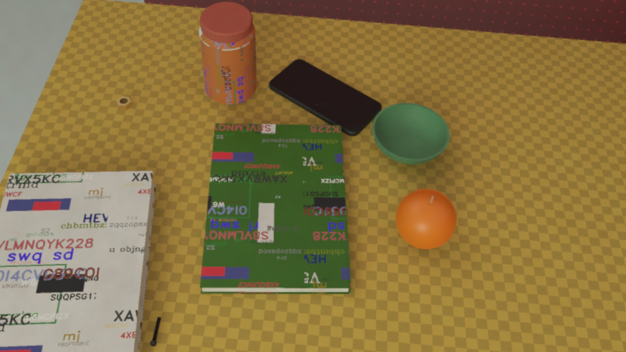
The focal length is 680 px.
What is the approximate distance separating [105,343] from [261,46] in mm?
478

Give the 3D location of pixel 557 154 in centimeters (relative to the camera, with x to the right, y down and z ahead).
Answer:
(30.8, -2.7, 85.9)

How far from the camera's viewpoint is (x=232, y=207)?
2.527ft

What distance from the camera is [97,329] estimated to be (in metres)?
0.657

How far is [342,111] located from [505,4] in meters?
0.598

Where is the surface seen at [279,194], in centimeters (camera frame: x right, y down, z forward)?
(-3.8, 2.2, 78.4)

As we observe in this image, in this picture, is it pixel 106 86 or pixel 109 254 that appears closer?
pixel 109 254

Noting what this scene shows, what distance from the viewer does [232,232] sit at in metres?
0.749

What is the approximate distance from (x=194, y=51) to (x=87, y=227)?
1.062 feet

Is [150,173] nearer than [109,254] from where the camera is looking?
No

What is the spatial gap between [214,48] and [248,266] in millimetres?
266

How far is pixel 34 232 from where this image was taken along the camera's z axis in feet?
2.368

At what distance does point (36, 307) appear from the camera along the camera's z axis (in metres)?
0.669

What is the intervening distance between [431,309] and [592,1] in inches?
33.25

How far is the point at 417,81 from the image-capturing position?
0.931 metres

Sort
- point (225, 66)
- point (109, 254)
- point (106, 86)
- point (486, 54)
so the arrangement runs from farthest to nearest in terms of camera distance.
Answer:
1. point (486, 54)
2. point (106, 86)
3. point (225, 66)
4. point (109, 254)

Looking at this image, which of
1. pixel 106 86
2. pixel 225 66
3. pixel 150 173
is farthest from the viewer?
pixel 106 86

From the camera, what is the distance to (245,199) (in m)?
0.777

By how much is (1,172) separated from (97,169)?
4.085ft

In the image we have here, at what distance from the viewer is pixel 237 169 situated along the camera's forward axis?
31.66 inches

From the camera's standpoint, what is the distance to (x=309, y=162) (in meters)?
0.816

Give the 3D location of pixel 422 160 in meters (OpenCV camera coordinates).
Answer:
(0.130, -0.018, 0.807)

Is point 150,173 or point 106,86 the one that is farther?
point 106,86
